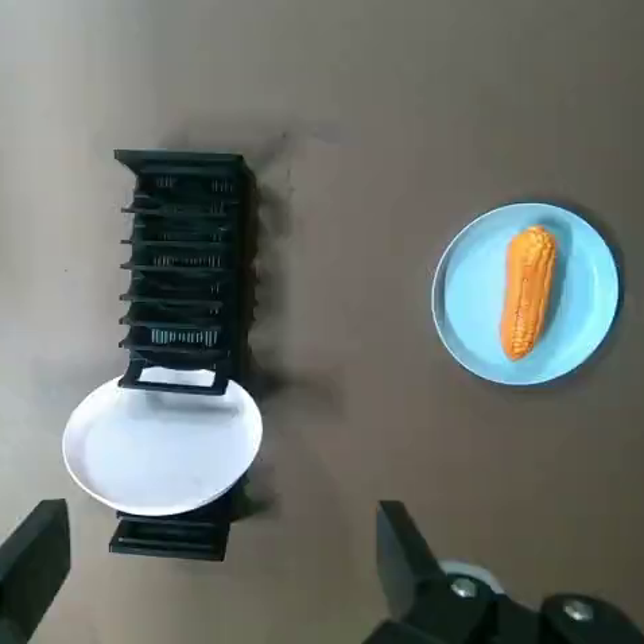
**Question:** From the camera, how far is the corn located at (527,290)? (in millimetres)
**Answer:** Close to 502 millimetres.

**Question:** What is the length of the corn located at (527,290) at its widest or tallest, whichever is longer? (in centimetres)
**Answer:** Probably 12.9 centimetres.

